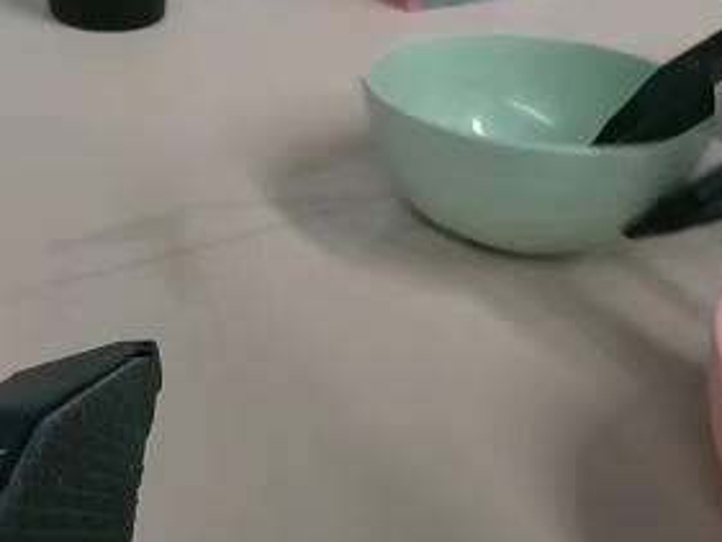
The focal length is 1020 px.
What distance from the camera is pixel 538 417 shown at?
305 mm

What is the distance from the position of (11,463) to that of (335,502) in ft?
0.680

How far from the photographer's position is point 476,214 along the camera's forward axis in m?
0.356

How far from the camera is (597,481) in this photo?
283 millimetres

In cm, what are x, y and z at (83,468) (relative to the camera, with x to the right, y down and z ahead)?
(-2.2, 1.6, 8.2)

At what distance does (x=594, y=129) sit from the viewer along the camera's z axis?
42.4cm

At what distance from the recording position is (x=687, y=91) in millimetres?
359

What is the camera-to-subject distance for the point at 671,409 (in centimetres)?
30.9

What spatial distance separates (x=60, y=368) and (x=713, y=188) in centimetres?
30.1

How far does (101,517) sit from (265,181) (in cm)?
33.9

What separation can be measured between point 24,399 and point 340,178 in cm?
35.0

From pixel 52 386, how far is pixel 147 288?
27.2 centimetres

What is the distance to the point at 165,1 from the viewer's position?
1.884 ft

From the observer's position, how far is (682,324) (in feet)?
1.144

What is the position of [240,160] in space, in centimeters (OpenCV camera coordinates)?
(-5.1, -4.7, 43.5)

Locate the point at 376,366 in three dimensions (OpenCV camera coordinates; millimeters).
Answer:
(5, 30, 322)

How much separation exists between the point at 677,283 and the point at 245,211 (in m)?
0.167

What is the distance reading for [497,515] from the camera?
27.1 cm
